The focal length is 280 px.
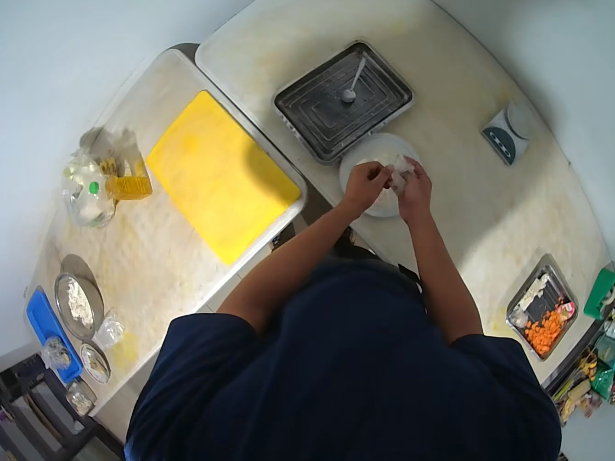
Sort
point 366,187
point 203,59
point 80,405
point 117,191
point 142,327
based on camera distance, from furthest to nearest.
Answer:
point 80,405 → point 142,327 → point 203,59 → point 117,191 → point 366,187

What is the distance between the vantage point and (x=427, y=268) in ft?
1.603

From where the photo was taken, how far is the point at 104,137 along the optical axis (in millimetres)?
784

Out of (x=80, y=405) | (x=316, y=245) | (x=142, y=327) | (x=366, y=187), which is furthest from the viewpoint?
(x=80, y=405)

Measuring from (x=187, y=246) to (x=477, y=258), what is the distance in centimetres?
87.6

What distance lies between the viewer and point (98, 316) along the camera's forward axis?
82.2 centimetres

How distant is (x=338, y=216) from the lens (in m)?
0.515

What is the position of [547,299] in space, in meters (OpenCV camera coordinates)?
(0.835, 0.248, 0.700)

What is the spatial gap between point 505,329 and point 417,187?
653 millimetres

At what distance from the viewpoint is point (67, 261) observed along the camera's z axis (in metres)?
0.876

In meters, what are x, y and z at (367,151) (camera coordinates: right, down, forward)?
(0.156, -0.206, 0.705)

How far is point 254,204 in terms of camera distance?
0.750m

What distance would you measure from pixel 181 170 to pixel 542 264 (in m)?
1.189

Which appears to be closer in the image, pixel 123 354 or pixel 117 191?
pixel 117 191

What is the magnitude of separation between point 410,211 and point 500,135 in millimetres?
460

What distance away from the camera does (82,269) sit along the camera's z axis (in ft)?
2.830

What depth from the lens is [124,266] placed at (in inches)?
33.60

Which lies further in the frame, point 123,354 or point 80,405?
point 80,405

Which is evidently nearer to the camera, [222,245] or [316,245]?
[316,245]

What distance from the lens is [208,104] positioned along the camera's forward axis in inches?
28.74

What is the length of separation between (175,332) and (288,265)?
0.209 m

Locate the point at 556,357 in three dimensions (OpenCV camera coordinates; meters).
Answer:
(0.961, 0.506, 0.686)

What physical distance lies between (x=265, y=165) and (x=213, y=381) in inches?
23.52
